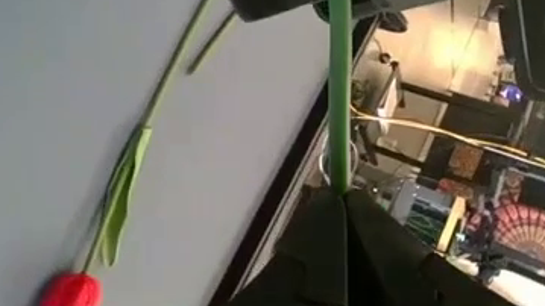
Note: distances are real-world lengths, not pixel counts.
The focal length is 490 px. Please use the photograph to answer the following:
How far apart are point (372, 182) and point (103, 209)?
3.061m

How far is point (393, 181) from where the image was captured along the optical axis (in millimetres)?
3200

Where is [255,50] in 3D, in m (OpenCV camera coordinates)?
(-0.014, -0.088, 0.417)

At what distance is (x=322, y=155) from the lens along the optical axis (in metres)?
0.590

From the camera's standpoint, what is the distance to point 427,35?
391.6 centimetres

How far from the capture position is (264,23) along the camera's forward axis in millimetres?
417

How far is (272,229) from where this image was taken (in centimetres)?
54.5

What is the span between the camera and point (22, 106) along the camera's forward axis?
0.253 m

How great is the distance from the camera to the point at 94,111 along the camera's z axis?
294 millimetres

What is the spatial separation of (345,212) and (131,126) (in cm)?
25.8

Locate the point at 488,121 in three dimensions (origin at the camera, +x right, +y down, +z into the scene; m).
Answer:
(1.494, -0.216, 3.329)

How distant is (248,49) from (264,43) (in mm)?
26

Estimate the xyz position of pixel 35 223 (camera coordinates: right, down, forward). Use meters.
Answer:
(-0.135, 0.040, 0.288)

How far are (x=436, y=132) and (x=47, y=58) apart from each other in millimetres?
3437

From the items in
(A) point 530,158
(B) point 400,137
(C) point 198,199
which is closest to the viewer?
(C) point 198,199

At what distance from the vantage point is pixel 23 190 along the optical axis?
27.2 centimetres

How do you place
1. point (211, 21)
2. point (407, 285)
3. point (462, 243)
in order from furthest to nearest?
point (462, 243) → point (211, 21) → point (407, 285)

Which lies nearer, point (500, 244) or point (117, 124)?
point (117, 124)

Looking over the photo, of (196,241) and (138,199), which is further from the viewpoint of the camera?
(196,241)

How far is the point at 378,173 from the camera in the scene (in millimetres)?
3315

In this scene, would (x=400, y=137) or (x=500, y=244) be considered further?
(x=400, y=137)

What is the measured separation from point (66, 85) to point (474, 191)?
3200 millimetres

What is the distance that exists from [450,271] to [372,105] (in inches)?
131.32
